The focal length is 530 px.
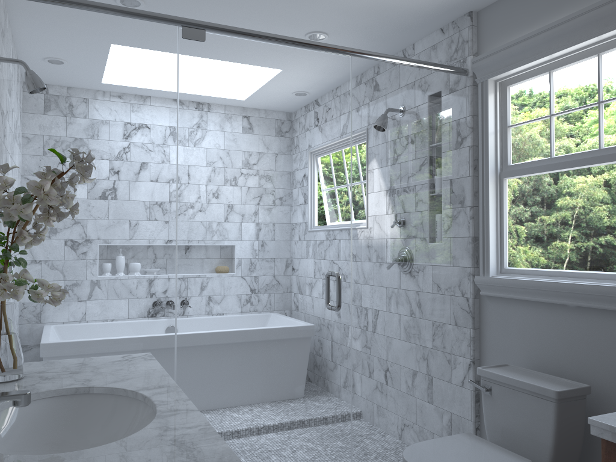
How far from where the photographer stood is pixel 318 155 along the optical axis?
7088mm

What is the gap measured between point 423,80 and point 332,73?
1.17m

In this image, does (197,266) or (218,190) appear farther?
(218,190)

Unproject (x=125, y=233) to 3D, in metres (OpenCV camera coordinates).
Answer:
(-2.12, 0.02, 6.19)

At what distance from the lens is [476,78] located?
286 cm

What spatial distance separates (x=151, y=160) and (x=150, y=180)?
0.29 meters

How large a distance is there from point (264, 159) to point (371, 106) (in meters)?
1.56

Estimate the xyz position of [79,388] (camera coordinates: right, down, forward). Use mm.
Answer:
(-663, 458, 1546)

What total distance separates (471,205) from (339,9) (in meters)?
1.26

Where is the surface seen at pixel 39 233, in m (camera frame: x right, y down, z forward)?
(-0.85, 0.01, 1.68)

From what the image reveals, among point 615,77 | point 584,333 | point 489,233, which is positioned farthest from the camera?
point 615,77

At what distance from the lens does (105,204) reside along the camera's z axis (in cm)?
629

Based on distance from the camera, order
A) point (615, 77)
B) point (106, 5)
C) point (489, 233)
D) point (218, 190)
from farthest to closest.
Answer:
1. point (615, 77)
2. point (218, 190)
3. point (489, 233)
4. point (106, 5)

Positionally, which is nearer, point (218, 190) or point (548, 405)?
point (548, 405)

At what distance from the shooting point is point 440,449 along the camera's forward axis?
2165mm

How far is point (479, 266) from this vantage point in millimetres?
2832

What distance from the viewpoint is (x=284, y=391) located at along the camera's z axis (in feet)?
17.6

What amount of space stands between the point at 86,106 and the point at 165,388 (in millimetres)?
6113

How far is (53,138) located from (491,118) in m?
5.56

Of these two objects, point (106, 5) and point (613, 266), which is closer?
point (106, 5)

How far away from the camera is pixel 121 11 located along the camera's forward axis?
2.12 meters

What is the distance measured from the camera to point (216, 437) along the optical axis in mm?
1141

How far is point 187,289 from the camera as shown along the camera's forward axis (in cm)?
607
